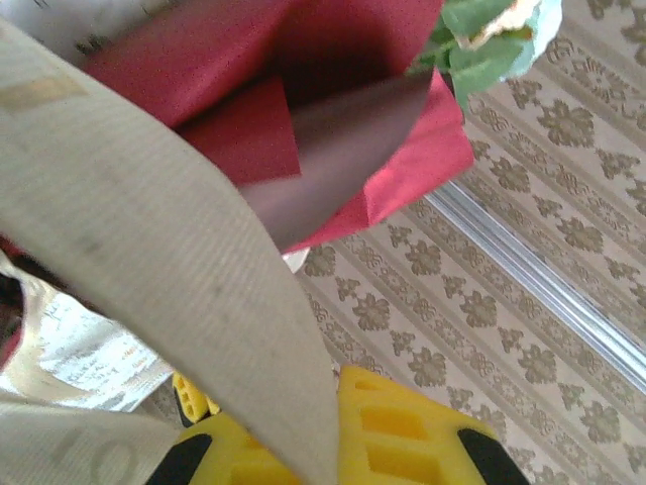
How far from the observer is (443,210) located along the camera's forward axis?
747mm

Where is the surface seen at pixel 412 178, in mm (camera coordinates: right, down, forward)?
(52, -40, 240)

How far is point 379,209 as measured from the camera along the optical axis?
23.9cm

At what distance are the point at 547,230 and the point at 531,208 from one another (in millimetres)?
47

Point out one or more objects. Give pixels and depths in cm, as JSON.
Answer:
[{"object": "ribbon", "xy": [183, 232], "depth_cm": 5.3}, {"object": "flowers", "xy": [485, 34], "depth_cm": 24.1}, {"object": "red paper", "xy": [353, 121], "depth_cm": 13.9}]

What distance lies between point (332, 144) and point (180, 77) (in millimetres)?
53

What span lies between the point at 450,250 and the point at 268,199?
0.65m

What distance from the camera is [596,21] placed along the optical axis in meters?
0.36

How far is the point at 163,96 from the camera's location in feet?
0.40

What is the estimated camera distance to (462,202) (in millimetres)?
727

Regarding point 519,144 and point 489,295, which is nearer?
point 519,144

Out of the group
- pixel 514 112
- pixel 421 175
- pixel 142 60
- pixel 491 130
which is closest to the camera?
pixel 142 60

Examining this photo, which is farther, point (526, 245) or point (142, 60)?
point (526, 245)

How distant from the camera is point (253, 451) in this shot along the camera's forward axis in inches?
2.36

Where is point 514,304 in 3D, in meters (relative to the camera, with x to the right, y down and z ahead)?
(0.340, 0.111, 0.708)

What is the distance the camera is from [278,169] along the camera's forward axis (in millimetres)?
121

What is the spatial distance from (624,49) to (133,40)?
0.42m

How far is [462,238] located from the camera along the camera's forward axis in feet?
2.43
